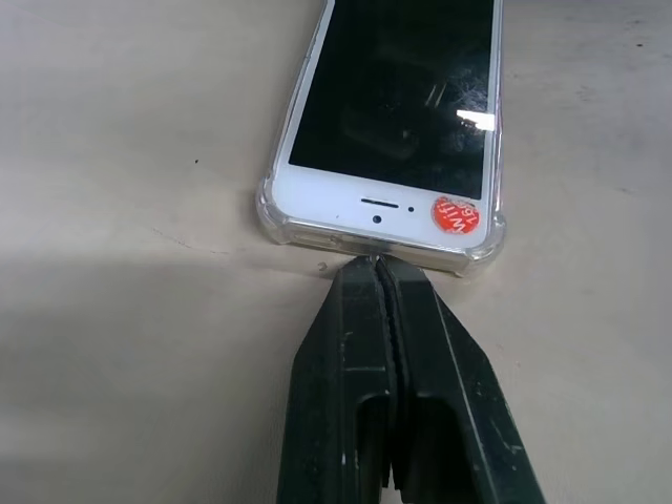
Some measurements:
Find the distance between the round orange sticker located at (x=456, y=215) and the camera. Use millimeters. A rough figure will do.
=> 104 millimeters
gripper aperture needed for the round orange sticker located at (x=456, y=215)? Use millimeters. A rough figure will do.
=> 12 millimeters
